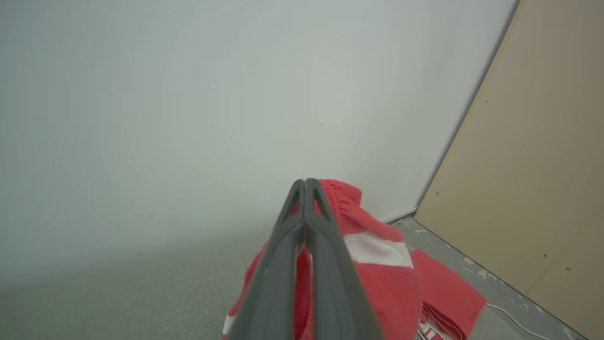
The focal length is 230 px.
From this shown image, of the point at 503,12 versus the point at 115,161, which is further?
the point at 503,12

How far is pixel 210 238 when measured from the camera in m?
0.566

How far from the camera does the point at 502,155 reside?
953 mm

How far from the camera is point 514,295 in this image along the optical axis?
3.042 feet

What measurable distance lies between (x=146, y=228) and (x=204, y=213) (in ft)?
0.379

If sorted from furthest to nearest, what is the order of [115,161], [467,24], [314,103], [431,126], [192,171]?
[431,126] > [467,24] > [314,103] > [192,171] > [115,161]

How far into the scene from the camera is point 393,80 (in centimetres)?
68.0

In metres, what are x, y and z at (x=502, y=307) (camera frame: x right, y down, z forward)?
(0.794, 0.508, 0.861)

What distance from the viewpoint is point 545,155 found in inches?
32.67

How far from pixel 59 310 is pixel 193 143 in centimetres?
30.8

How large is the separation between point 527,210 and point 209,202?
3.949ft

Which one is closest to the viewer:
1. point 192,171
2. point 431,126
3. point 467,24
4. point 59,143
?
point 59,143

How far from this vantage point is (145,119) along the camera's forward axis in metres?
0.374

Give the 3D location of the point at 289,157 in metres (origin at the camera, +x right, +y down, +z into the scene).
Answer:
(-0.033, -0.056, 0.593)

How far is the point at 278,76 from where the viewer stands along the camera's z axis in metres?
0.474

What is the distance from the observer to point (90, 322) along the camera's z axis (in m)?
0.264

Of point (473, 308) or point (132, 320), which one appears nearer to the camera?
point (132, 320)

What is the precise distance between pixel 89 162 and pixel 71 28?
19.2 centimetres

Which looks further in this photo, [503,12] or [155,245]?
[503,12]

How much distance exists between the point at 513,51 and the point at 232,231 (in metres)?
1.252

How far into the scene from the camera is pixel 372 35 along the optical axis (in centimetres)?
56.0

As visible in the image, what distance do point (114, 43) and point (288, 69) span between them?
294mm

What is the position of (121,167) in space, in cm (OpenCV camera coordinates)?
(-31.3, -2.0, 38.5)
